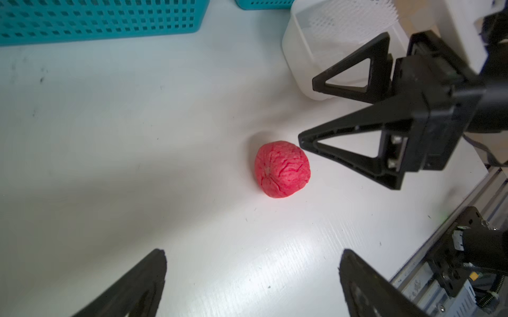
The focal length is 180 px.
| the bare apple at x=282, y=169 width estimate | 74 millimetres |
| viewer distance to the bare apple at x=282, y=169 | 222 millimetres |
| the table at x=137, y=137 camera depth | 223 millimetres |
